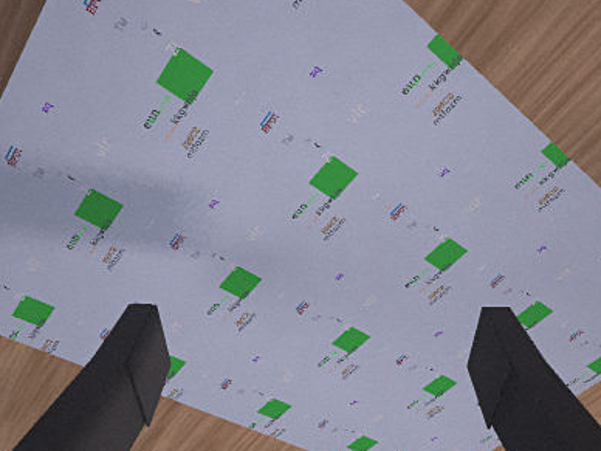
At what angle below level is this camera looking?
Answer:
about 56°
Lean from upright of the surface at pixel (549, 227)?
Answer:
about 90°
